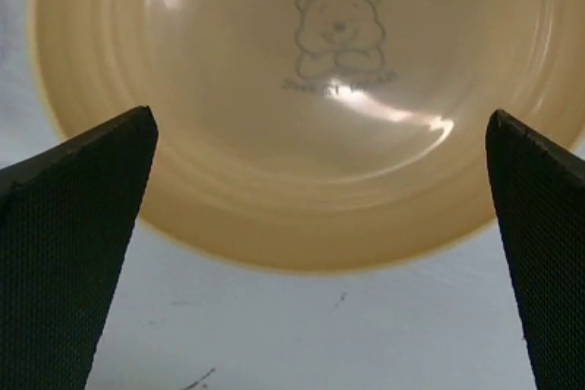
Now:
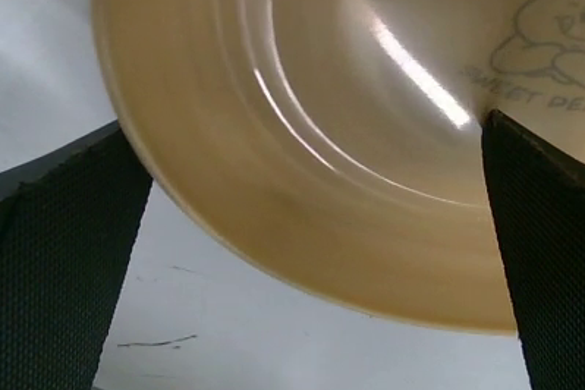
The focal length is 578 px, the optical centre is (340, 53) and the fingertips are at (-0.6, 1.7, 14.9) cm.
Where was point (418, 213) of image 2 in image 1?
[304, 193]
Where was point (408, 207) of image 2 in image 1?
[298, 190]
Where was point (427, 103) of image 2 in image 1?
[271, 112]
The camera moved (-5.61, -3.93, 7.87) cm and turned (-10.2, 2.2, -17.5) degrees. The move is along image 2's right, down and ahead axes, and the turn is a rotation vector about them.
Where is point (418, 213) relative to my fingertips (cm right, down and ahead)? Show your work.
In image 1: (304, 193)
Lens distortion: small
Corrected for the turn = (304, 193) rotated by (10.2, -2.2, 17.5) degrees = (259, 69)
Disparity in x = 259 - 418 = -159 px
Pixels from centre = 259 - 340 = -81 px
Depth = (focal length · move right - pixels from centre · move ahead) / disparity = (578 · (-5.61) - (-81) · 7.87) / (-159) = (-3242.58 - (-637.47)) / (-159) = -2605.11 / (-159) = 16.4 cm
Right of the camera = (x - centre x) · depth / focal length = (418 - 340) · 16.4 / 578 = 2.2 cm
Down from the camera = (y - centre y) · depth / focal length = (213 - 53) · 16.4 / 578 = 4.5 cm
Offset = (right, down, depth) - fingertips = (2.2, 4.5, 16.4) - (-0.6, 1.7, 14.9) = (2.8, 2.8, 1.5) cm
Between the fingers? no
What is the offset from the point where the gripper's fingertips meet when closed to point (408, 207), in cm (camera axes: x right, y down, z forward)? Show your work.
In image 1: (298, 190)
Lens distortion: small
Corrected for the turn = (298, 190) rotated by (10.2, -2.2, 17.5) degrees = (254, 65)
Disparity in x = 254 - 408 = -154 px
Pixels from centre = 254 - 340 = -86 px
Depth = (focal length · move right - pixels from centre · move ahead) / disparity = (578 · (-5.61) - (-86) · 7.87) / (-154) = (-3242.58 - (-676.82)) / (-154) = -2565.76 / (-154) = 16.7 cm
Right of the camera = (x - centre x) · depth / focal length = (408 - 340) · 16.7 / 578 = 2.0 cm
Down from the camera = (y - centre y) · depth / focal length = (207 - 53) · 16.7 / 578 = 4.4 cm
Offset = (right, down, depth) - fingertips = (2.0, 4.4, 16.7) - (-0.6, 1.7, 14.9) = (2.6, 2.7, 1.8) cm
Between the fingers? no
